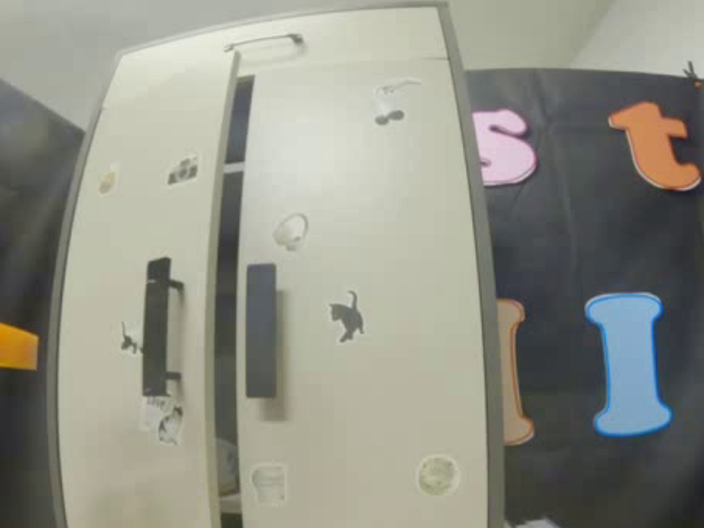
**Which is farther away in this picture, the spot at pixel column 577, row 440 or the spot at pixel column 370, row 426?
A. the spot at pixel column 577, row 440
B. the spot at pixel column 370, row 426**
A

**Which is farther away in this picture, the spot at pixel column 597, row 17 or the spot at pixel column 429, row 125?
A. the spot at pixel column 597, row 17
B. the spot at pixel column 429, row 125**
A

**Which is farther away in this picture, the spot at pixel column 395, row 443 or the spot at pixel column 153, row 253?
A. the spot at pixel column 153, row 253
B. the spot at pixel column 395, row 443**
A

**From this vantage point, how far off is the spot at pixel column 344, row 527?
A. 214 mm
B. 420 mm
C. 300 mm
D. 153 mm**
B

